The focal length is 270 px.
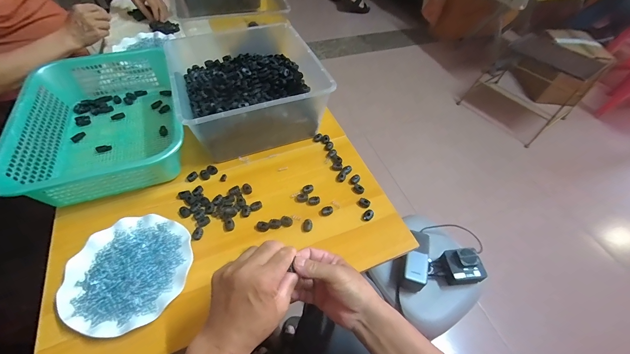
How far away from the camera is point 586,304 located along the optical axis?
1.132 metres

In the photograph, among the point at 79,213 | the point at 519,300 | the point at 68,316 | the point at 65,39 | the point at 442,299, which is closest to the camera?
the point at 68,316

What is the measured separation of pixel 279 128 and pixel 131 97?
1.307 ft

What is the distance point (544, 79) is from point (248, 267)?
1.793 meters

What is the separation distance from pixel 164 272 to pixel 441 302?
591 mm

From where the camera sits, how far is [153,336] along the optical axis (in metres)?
0.395

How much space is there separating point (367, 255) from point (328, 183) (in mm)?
171

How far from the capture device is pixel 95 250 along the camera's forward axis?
1.473ft

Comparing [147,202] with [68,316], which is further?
[147,202]

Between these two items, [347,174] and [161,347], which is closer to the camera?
[161,347]

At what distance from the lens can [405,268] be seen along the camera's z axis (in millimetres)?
610

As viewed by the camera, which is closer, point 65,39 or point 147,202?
point 147,202

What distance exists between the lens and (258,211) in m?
0.520

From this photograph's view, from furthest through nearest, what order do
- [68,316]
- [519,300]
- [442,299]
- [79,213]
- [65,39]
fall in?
[519,300] → [65,39] → [442,299] → [79,213] → [68,316]

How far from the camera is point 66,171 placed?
54.2 centimetres

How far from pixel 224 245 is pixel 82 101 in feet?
1.789

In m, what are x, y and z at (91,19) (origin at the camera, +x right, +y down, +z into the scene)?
(-0.607, -0.428, 0.747)

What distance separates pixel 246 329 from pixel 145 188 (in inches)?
15.48

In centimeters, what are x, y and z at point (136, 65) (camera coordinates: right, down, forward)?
(-50.4, -31.6, 77.6)

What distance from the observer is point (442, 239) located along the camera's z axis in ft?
2.374

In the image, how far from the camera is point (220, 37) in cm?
87.6

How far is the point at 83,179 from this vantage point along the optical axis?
46.3 centimetres

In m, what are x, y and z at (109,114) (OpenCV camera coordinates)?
(-0.492, -0.150, 0.659)
